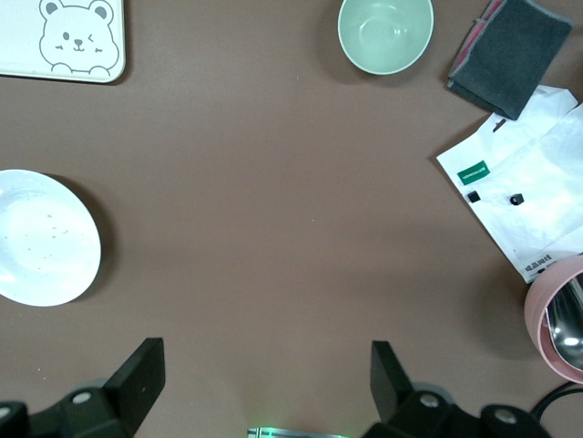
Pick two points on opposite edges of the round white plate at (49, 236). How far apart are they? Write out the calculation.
Actual size ≈ 21.0 cm
Edges: (50, 178), (50, 305)
Size in pixels = 305 - 178 = 127 px
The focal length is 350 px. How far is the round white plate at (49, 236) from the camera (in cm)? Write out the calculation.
Distance = focal length * actual size / size in pixels = 350 * 21.0 / 127 = 57.9 cm
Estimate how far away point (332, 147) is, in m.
0.534
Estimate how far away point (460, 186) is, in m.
0.535
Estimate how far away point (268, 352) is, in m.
0.623
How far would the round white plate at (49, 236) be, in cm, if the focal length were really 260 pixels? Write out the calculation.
Distance = focal length * actual size / size in pixels = 260 * 21.0 / 127 = 43.0 cm
